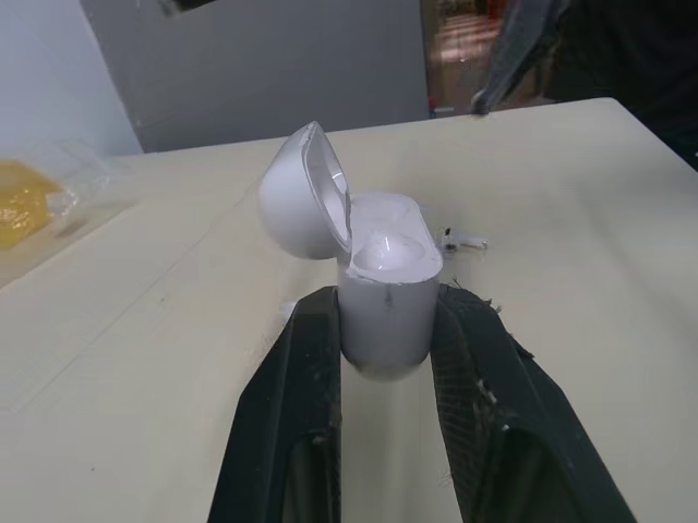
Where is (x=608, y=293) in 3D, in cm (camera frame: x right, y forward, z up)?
(13.8, 22.4, -1.6)

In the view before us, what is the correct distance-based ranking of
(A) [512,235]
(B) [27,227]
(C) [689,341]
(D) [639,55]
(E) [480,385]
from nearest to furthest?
(E) [480,385]
(C) [689,341]
(A) [512,235]
(B) [27,227]
(D) [639,55]

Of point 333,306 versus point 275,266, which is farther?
point 275,266

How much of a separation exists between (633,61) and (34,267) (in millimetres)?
1061

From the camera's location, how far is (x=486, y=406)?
0.061m

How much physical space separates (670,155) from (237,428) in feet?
1.441

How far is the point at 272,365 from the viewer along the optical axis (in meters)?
0.070

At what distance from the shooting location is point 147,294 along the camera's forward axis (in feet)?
1.039

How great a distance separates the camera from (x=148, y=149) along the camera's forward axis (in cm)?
82.8

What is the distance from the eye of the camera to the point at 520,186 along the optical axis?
35.2 cm

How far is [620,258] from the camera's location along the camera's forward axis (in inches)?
9.74

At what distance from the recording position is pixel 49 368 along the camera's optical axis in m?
0.258

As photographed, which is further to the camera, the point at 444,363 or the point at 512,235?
the point at 512,235

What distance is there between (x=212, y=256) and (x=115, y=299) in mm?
79

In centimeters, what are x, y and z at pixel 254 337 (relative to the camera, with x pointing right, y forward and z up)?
(-5.6, 24.9, -4.3)

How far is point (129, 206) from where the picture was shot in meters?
0.492

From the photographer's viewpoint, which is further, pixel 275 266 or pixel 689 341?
pixel 275 266

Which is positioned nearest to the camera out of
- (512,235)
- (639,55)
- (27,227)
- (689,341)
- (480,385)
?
(480,385)

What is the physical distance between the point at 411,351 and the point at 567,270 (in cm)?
20.0

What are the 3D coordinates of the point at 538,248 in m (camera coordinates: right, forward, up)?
(0.120, 0.271, 0.009)

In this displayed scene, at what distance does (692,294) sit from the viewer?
212 mm

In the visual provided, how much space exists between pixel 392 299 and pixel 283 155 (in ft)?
0.117

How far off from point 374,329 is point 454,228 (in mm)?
242
